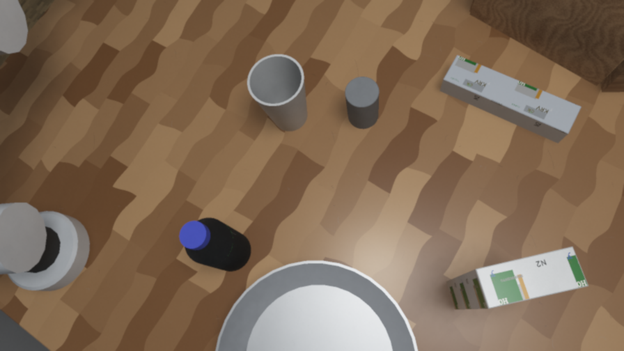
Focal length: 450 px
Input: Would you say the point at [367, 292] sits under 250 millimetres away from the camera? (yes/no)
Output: no
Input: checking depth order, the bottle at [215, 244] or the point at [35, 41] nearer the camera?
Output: the bottle at [215, 244]
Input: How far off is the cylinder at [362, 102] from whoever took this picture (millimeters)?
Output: around 575 millimetres
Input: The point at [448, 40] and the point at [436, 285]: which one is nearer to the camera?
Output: the point at [436, 285]
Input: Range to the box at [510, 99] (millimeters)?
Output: around 589 millimetres
